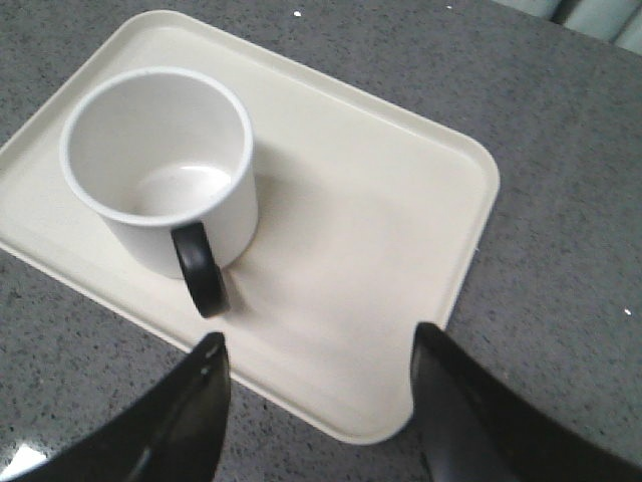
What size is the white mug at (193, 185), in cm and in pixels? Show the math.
Actual size ≈ 11.8 cm
Endpoints: (99, 85), (248, 244)
Apparent size = √((248 − 99)² + (244 − 85)²) = 218 px
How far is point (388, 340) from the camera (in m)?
0.298
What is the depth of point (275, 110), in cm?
36.9
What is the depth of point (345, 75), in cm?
39.1
